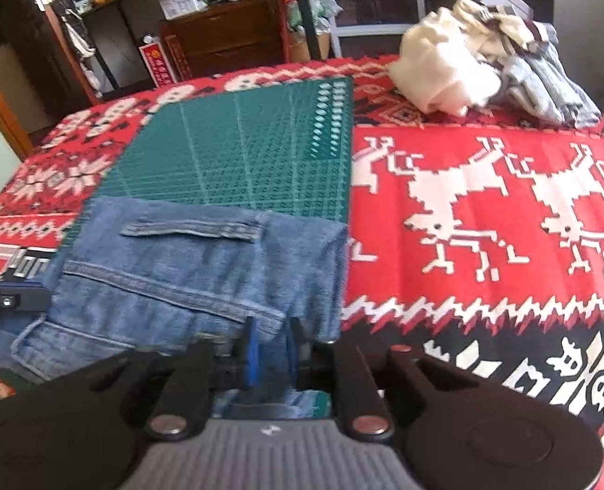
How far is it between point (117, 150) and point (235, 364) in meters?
0.45

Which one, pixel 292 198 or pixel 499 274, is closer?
pixel 499 274

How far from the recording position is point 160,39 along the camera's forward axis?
1.46 meters

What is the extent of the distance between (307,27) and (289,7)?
7.64 inches

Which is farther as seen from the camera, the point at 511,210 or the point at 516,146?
the point at 516,146

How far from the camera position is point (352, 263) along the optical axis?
237 mm

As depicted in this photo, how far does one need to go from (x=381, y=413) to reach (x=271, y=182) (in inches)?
10.50

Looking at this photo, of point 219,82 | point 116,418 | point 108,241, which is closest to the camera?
point 116,418

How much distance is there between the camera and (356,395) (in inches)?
2.60

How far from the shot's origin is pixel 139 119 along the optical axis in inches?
18.97

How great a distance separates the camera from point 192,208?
0.27m

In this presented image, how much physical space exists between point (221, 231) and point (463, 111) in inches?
10.44

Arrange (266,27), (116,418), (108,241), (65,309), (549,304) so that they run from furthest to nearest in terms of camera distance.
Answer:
1. (266,27)
2. (108,241)
3. (65,309)
4. (549,304)
5. (116,418)

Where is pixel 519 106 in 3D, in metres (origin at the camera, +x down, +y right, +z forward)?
(-0.160, 0.261, 0.322)

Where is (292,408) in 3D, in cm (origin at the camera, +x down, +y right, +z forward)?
(8.0, -0.3, 15.4)

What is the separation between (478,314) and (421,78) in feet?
0.81

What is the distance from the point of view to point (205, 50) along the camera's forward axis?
1.38m

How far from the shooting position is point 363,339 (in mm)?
199

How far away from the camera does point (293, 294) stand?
0.643 feet

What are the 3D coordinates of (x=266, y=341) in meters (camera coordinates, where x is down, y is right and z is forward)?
(0.053, -0.019, 0.183)

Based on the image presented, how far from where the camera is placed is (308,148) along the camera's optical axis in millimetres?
331

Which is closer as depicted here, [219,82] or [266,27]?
[219,82]

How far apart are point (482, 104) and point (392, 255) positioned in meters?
0.23
